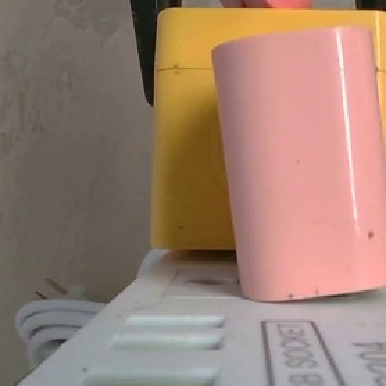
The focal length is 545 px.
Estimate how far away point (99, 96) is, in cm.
43.1
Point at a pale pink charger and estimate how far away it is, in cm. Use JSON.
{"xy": [303, 157], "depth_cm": 8.4}
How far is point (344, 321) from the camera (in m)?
0.07
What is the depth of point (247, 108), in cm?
8.6
